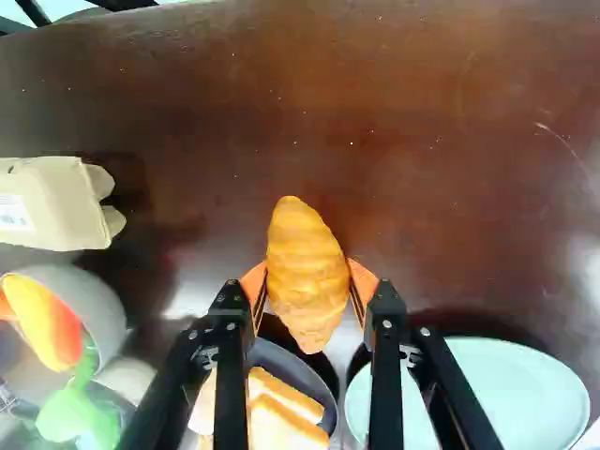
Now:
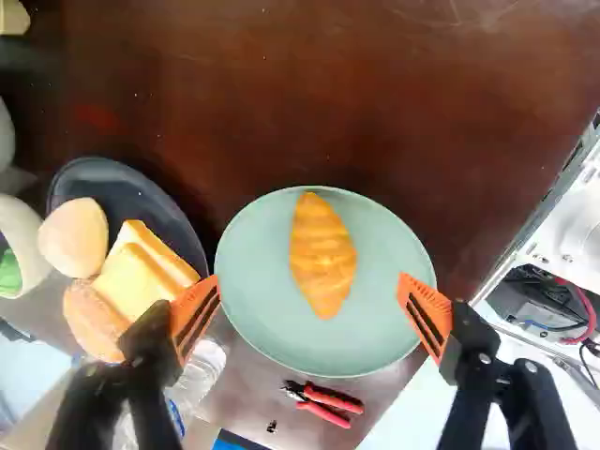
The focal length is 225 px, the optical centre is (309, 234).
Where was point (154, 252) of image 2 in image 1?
[281, 397]
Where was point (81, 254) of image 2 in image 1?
hidden
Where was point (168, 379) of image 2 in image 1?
on the gripper
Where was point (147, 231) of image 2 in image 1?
[268, 375]
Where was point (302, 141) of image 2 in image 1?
[425, 293]
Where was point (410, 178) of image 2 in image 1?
[546, 312]
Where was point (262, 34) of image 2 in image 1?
[376, 216]
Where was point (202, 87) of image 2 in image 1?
hidden
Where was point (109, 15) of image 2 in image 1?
[212, 212]
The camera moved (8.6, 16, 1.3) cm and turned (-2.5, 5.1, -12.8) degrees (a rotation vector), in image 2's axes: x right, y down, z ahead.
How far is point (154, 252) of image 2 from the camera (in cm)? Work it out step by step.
Match in image 1: (281, 397)
Lens distortion: small
Without the rotation = (281, 397) rotated by (2.5, -5.1, 12.8) degrees = (227, 374)
Parallax in y = 374 - 252 = 122 px
Pixels from centre = 374 - 234 = 140 px
Depth = (focal length * move down - pixels from centre * move ahead) / parallax = (225 * 16 - 140 * 1.3) / 122 = (3600 - 182) / 122 = 3418 / 122 = 28.0 cm
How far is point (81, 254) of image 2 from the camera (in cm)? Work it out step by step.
Match in image 1: hidden, so can't triangulate
Estimated depth ~ 26.6 cm
